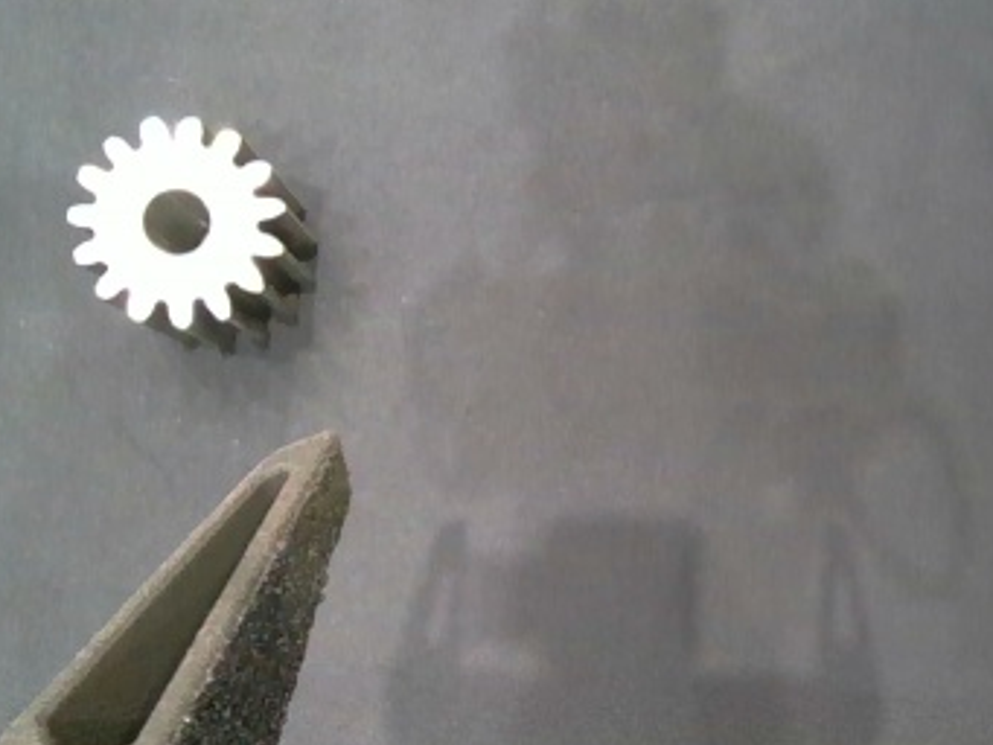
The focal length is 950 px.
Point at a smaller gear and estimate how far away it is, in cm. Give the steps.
Pixel: (199, 245)
Edges: (121, 307), (266, 163)
Span in pixels = sqrt((266 - 121)^2 + (307 - 163)^2) = 204 px
Real span: about 4.8 cm
Distance = focal length * real span / span in pixels = 950 * 4.8 / 204 = 22.4 cm
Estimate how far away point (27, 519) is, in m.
0.247
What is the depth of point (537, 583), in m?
0.256
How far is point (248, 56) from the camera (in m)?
0.256
